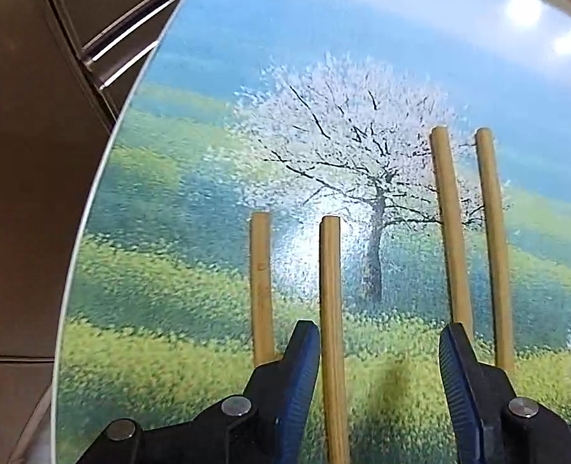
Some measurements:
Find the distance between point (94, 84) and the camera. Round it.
~25 cm
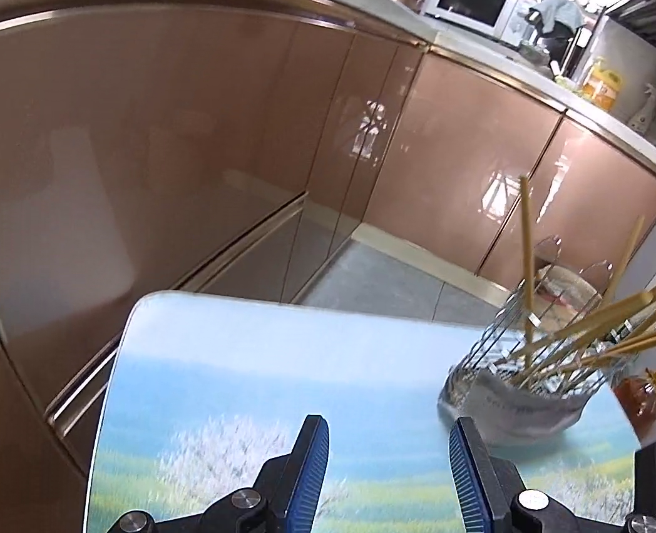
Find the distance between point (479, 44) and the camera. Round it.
~135 cm
